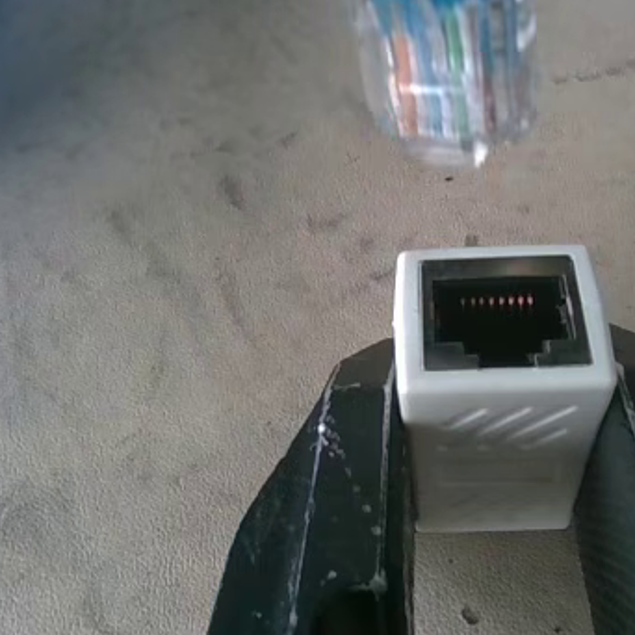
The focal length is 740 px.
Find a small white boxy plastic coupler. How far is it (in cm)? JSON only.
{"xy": [498, 385], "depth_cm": 7.3}
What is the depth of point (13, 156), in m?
0.132
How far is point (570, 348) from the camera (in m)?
0.074
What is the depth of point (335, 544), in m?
0.061
